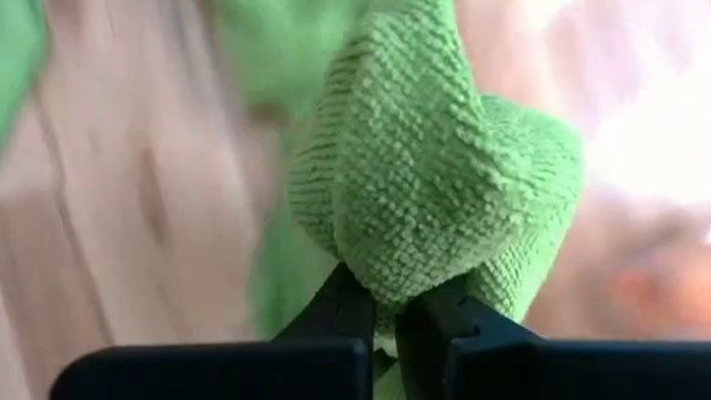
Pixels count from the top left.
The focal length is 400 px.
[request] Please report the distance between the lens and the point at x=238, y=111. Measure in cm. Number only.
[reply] 23.4
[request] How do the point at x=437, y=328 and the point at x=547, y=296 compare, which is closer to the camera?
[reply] point at x=437, y=328
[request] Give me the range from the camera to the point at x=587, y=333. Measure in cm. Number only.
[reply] 27.2
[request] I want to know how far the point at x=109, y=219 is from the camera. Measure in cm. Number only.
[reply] 21.7
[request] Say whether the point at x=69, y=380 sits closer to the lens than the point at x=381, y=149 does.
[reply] yes
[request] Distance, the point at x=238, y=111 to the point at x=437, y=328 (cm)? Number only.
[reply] 20.3
